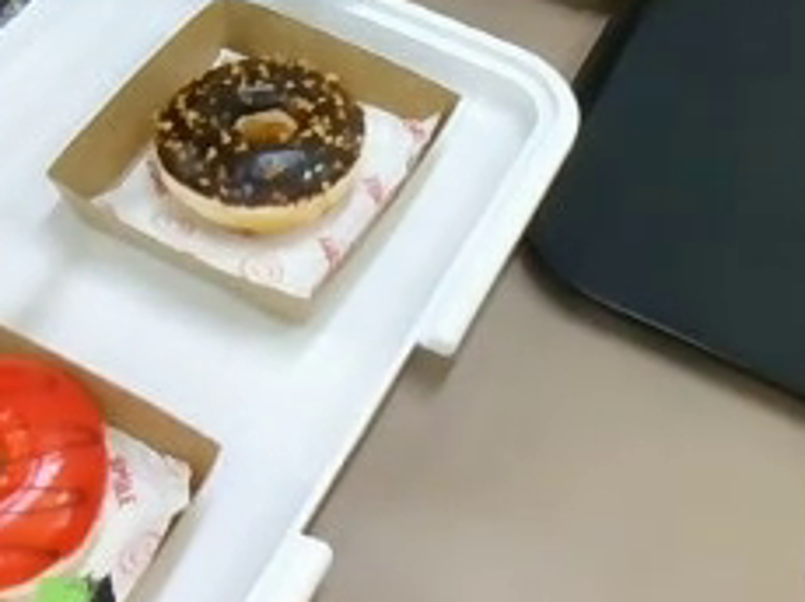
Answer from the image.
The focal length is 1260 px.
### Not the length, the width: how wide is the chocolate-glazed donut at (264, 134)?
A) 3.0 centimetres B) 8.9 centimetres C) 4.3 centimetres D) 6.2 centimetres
B

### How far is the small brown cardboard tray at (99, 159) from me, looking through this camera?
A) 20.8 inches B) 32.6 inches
A

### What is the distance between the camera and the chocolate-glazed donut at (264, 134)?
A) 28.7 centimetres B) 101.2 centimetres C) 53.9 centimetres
C

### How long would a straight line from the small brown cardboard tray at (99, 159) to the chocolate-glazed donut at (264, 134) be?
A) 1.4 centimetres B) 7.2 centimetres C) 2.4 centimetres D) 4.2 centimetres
B

